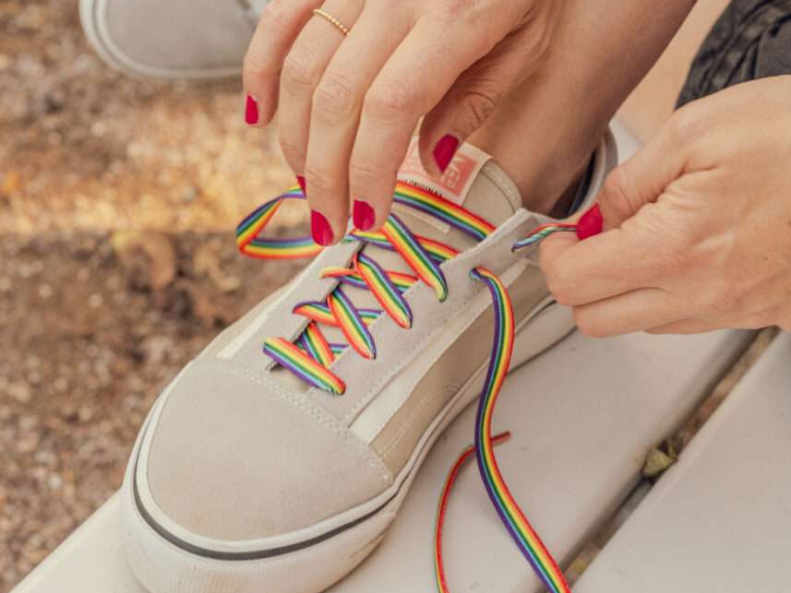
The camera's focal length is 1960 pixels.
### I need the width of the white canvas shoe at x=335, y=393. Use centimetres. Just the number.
10.1

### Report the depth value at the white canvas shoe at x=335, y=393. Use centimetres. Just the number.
70.1

